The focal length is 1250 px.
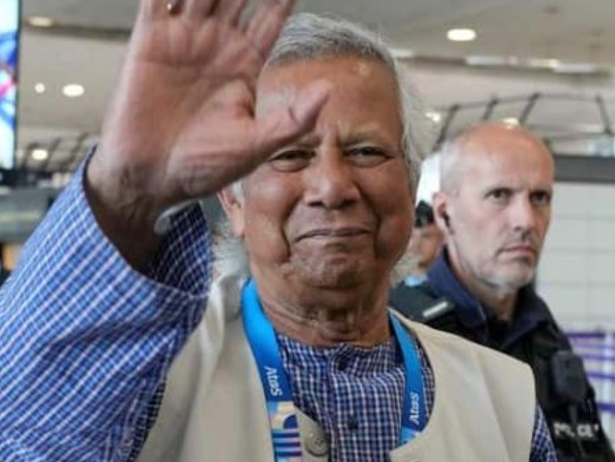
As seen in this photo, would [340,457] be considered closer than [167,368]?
No

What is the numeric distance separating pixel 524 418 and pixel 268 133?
66cm

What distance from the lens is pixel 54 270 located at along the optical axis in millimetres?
969

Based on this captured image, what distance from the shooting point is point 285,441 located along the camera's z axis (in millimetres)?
1235

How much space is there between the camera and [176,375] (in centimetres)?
117

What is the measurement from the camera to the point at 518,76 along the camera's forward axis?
622 inches

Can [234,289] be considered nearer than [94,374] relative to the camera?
No

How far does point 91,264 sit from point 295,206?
0.41m

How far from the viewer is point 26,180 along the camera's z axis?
708 inches

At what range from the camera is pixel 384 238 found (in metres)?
1.35

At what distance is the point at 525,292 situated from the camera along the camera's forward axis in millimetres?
2792

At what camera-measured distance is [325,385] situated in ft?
4.37

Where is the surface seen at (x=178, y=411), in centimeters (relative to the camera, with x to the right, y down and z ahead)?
(-12, 17, 115)

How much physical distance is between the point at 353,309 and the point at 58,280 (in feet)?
1.57

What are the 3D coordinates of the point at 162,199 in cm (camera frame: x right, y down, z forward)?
(-11, -2, 96)

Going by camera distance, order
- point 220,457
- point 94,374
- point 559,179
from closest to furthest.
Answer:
point 94,374 → point 220,457 → point 559,179

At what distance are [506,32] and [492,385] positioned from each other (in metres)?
11.7

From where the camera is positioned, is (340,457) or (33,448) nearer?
(33,448)

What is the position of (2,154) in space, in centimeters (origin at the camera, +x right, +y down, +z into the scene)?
(-196, -49, 800)

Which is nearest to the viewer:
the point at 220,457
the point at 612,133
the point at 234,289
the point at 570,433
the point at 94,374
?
the point at 94,374

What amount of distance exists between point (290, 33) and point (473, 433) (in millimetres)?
489

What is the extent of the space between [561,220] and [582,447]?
1130 cm

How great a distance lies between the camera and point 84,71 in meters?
15.4
